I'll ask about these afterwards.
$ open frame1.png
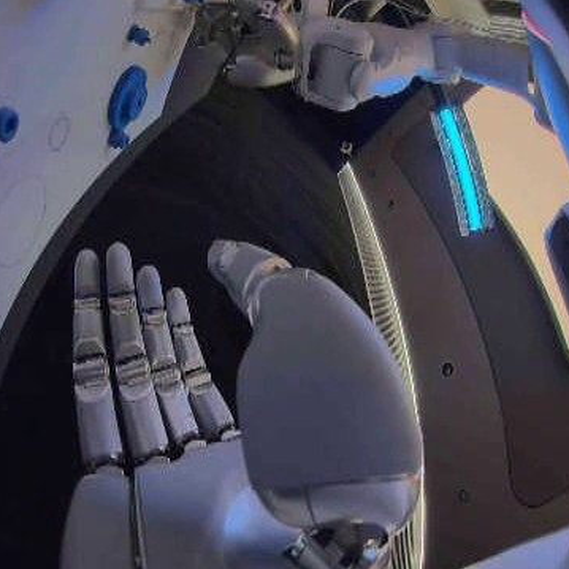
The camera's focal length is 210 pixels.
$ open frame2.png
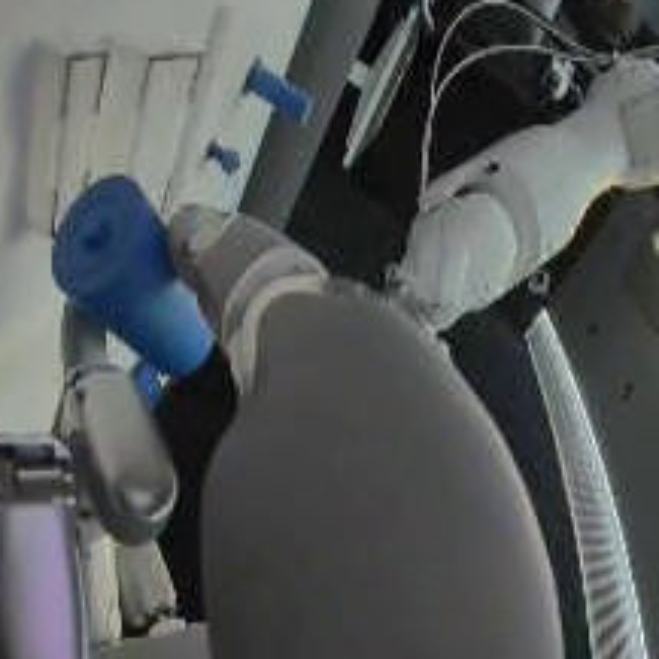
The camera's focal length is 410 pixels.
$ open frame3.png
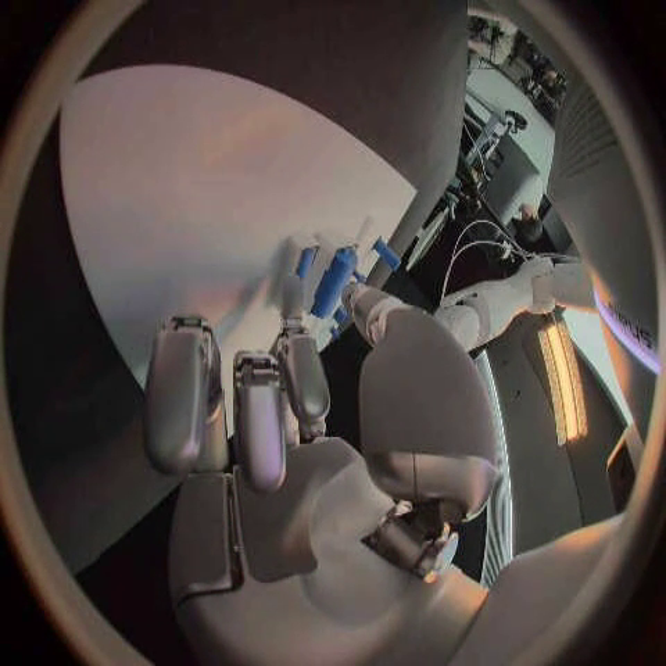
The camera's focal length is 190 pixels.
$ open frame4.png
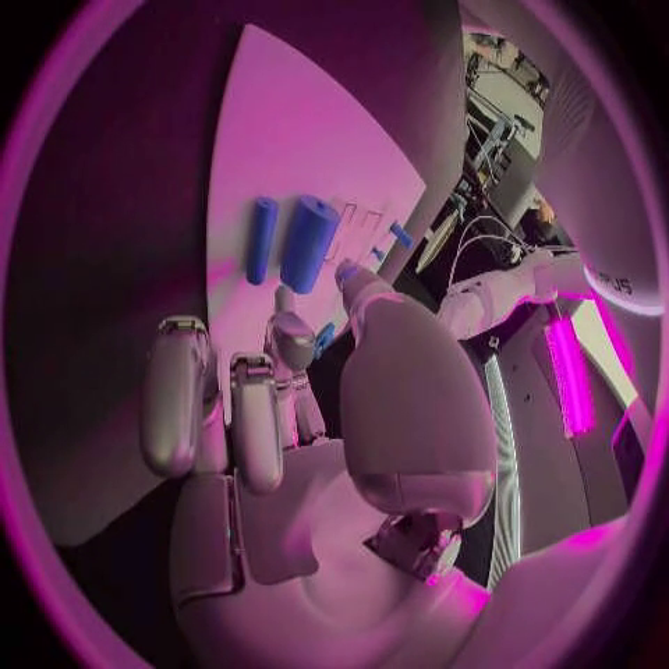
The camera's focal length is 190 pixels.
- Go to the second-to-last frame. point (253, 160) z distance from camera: 0.06 m.
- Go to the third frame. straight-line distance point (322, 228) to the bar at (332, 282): 0.04 m.
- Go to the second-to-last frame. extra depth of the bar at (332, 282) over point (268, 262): 0.04 m.
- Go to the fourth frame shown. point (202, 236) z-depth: 0.09 m.
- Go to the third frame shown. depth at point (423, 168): 0.23 m.
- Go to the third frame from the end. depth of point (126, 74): 0.12 m.
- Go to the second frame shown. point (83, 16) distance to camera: 0.10 m.
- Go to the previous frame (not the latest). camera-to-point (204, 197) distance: 0.06 m.
